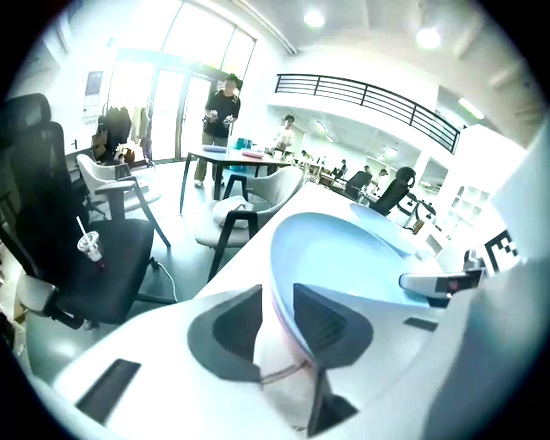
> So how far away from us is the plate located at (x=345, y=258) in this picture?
20.9 centimetres
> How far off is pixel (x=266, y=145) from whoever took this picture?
496.0 centimetres
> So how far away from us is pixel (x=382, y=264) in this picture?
18.2 centimetres
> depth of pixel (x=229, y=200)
66.7 centimetres
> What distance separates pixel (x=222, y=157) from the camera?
80.2 centimetres
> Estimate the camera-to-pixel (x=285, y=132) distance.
247.4 centimetres
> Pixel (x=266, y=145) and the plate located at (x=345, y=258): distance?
577.4 centimetres
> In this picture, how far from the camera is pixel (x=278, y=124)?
471.8 centimetres
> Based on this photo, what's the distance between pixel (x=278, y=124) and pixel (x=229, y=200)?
571.1 centimetres
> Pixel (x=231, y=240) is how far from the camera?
58.9 centimetres
